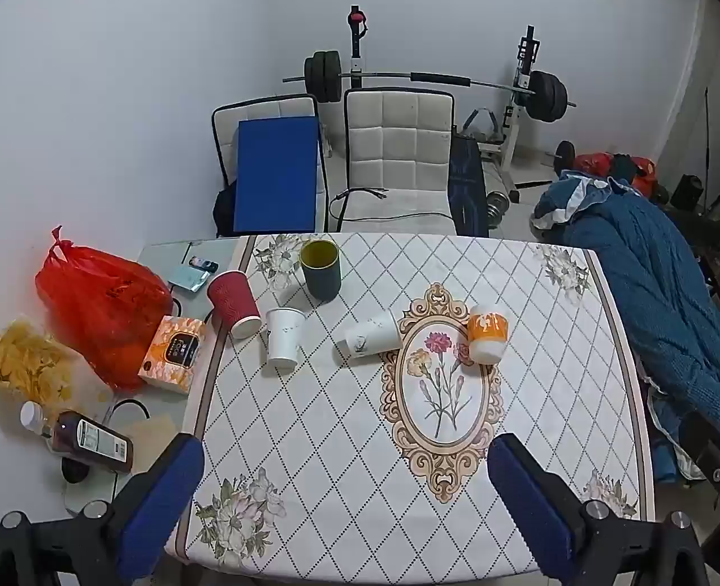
The camera is separated from the red ribbed cup at x=234, y=304 by 24 inches.
The spot at pixel x=628, y=327 lies at roughly 45 inches from the camera.
The depth of the brown bottle at x=85, y=439 is 14 inches.
Going straight from the tilted white paper cup at x=373, y=335 to the orange-and-white cup at x=486, y=330 covers 8 inches.
The tilted white paper cup at x=373, y=335 appears at a camera distance of 22 inches.
